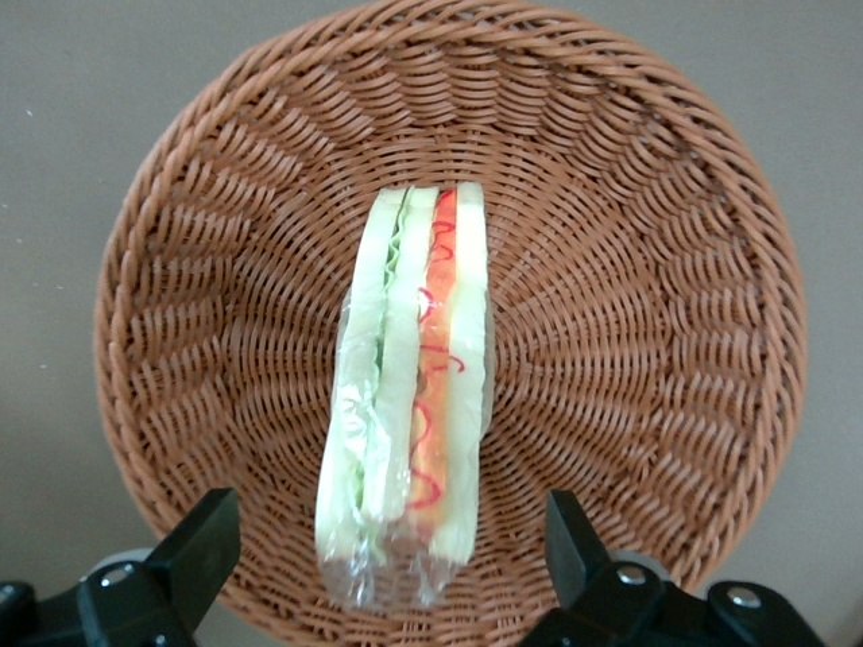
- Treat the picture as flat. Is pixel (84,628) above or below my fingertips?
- Below.
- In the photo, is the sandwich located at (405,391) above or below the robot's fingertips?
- Above.
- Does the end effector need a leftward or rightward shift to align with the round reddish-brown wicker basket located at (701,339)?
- Right.
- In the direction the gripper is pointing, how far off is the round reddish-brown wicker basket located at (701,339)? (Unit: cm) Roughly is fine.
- 8 centimetres.
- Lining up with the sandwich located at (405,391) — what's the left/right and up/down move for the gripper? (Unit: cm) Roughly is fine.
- Right: 0 centimetres and up: 3 centimetres.
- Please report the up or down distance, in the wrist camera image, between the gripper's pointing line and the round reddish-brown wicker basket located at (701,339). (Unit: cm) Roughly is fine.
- Up: 4 centimetres.
